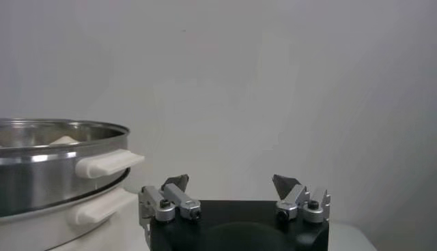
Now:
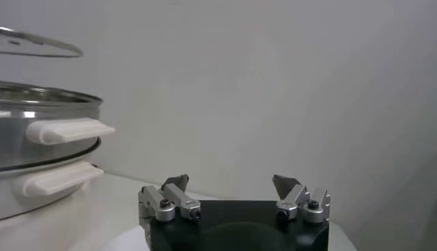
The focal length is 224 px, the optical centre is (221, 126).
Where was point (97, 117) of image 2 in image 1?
[127, 146]
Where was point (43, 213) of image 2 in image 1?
[90, 238]
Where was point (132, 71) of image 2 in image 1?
[149, 96]
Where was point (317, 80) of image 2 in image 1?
[324, 90]
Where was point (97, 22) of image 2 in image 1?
[113, 54]
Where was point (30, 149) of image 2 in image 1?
[78, 183]
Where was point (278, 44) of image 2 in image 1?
[283, 59]
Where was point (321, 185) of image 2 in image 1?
[337, 190]
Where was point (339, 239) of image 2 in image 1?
[360, 242]
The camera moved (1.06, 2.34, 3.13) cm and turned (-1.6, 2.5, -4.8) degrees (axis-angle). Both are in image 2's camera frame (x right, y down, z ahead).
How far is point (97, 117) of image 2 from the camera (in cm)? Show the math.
Same point in image 1: (127, 146)
Lens distortion: small
Without the rotation = (127, 146) rotated by (1.6, -2.5, 4.8) degrees = (114, 132)
Parallax in x = 114 - 97 = 17 px
Pixels from centre = 114 - 221 = -107 px
Depth = (focal length * move right - pixels from centre * move ahead) / parallax = (224 * 1.06 - (-107) * 3.13) / 17 = (237.44 - (-334.91)) / 17 = 572.35 / 17 = 33.7 cm
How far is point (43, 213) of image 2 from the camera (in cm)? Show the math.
Same point in image 1: (90, 238)
Lens distortion: small
Without the rotation = (90, 238) rotated by (1.6, -2.5, 4.8) degrees = (69, 221)
Parallax in x = 69 - 43 = 26 px
Pixels from centre = 69 - 221 = -152 px
Depth = (focal length * move right - pixels from centre * move ahead) / parallax = (224 * 1.06 - (-152) * 3.13) / 26 = (237.44 - (-475.76)) / 26 = 713.2 / 26 = 27.4 cm
